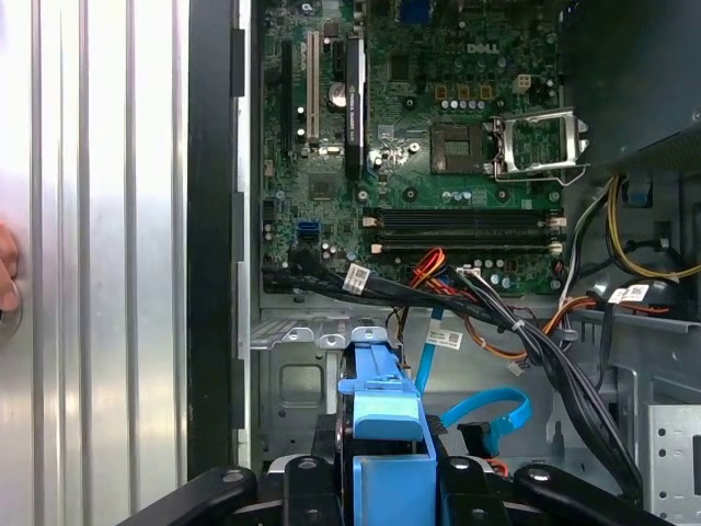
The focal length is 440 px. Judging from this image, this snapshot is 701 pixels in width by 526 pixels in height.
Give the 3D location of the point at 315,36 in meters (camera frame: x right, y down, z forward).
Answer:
(-0.025, -0.184, 0.344)

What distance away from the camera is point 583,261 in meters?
0.36

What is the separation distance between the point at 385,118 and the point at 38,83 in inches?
11.69

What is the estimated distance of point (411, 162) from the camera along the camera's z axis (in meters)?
0.35

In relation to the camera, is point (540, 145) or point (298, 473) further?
point (540, 145)

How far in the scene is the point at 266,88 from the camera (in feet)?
1.16

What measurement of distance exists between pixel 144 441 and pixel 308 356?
0.517 feet

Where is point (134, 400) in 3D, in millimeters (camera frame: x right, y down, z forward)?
(-181, 112, 365)

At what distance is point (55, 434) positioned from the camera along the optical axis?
363mm

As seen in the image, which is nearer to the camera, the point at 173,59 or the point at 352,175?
the point at 352,175

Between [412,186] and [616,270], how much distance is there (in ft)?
0.61

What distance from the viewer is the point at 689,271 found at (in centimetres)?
31.2

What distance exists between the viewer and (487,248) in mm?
337

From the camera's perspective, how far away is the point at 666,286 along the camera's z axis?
1.175 feet

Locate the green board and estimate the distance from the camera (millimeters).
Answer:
[438, 130], 354 millimeters

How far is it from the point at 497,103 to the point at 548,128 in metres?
0.05

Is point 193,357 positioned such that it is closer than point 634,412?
Yes

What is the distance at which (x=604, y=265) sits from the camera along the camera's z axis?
36.1 centimetres
